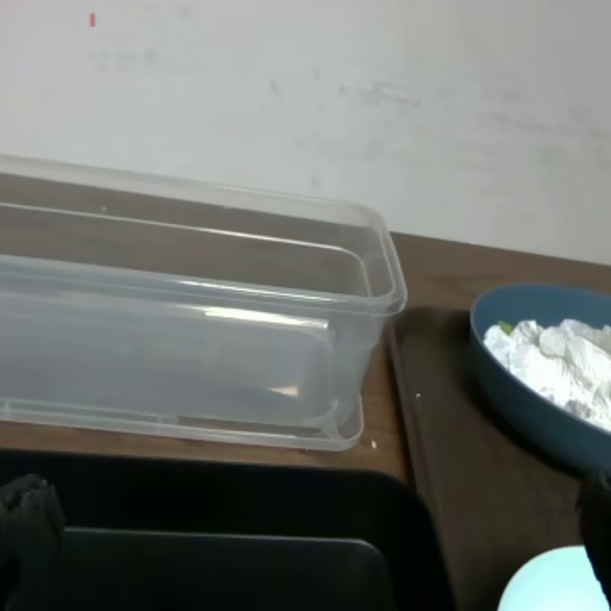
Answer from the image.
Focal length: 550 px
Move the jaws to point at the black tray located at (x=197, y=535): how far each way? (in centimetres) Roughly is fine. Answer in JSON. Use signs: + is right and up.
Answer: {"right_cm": -6, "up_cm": -14}
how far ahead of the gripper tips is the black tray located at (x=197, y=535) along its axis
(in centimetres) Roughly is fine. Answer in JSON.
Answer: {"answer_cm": 12}
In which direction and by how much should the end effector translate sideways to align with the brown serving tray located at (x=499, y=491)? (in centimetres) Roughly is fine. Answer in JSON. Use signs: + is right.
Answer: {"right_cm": 11}
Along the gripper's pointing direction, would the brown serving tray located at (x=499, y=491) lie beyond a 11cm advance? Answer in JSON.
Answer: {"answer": true}
